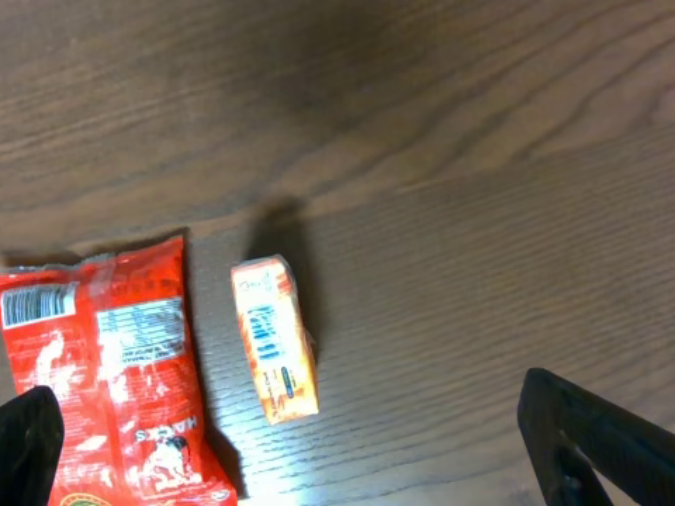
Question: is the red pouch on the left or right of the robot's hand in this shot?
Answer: left

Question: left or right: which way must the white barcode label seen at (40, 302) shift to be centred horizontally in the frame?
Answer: right

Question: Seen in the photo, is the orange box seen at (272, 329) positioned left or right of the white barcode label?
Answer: right

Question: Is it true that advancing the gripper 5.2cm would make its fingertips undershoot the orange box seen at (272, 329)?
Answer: Yes.

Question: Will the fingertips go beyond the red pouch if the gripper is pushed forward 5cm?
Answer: No.

